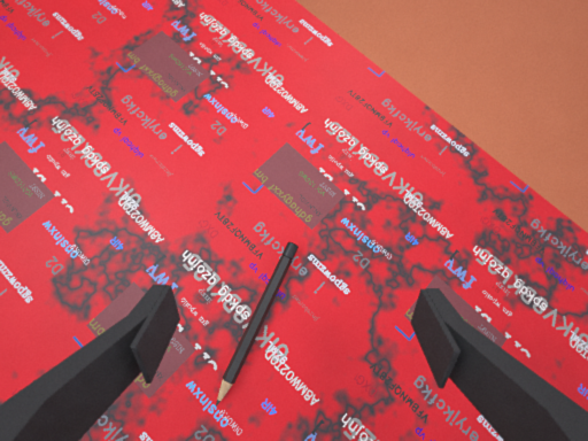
Q1. The spot at pixel (334, 408) from the pencil near (256, 319), distance, in inches?
A1. 3.5 inches

Q2. Depth-wise, the spot at pixel (585, 309) or the spot at pixel (482, 379): which comes first?
A2. the spot at pixel (482, 379)

Q3. What's the range from the camera to the pencil near (256, 319), in inches?
A3. 8.6 inches

Q4. What depth would a depth sensor at the camera report for the spot at pixel (334, 408), in inches?
A4. 8.5 inches

